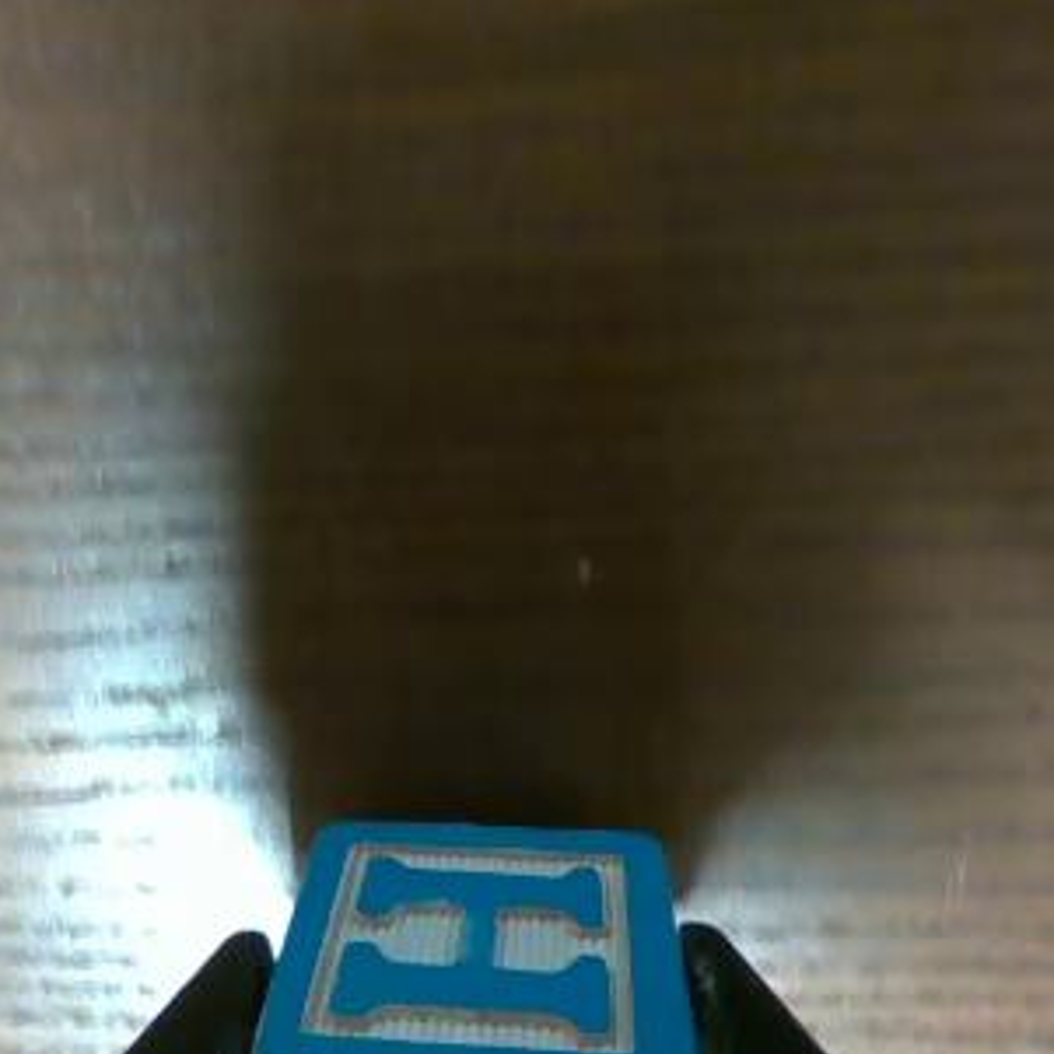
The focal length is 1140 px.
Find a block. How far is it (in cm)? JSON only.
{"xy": [477, 1052], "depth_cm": 7.5}
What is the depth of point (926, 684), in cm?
9.7
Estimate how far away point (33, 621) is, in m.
0.099
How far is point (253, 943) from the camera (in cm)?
9.0
